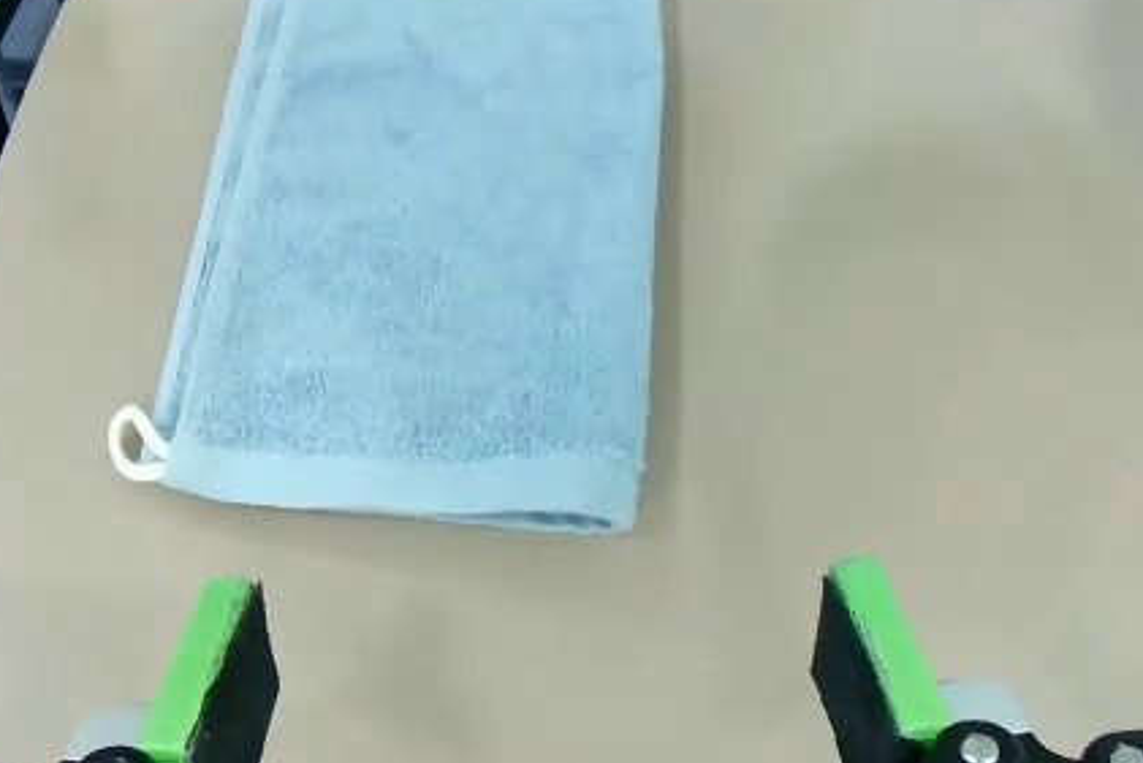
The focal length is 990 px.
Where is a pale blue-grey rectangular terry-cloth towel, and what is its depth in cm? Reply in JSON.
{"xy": [411, 335], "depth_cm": 34.3}
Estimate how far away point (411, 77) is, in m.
0.387
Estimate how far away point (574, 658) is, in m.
0.304
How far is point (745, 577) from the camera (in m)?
0.313
